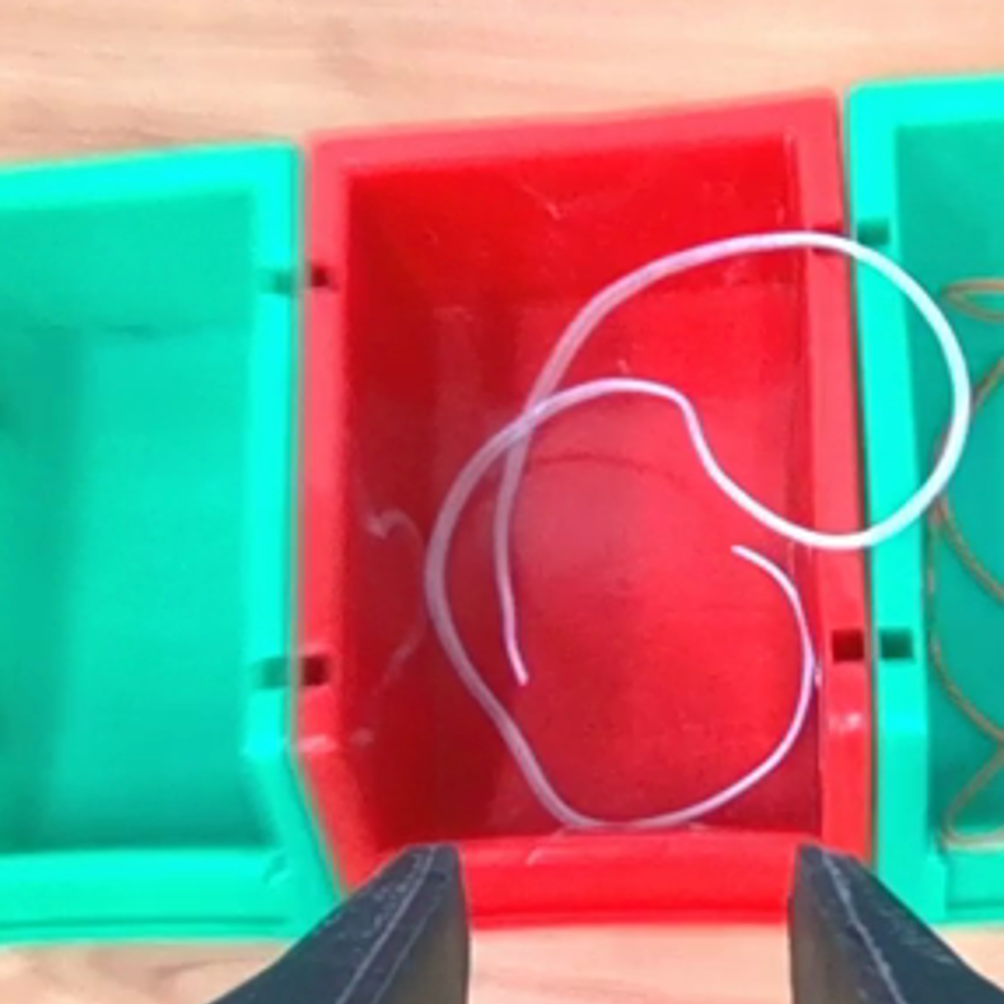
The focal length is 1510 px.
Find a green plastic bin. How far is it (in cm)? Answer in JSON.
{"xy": [40, 610], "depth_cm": 41.2}
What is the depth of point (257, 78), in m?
0.434
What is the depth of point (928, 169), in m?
0.342
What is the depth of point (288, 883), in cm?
34.7
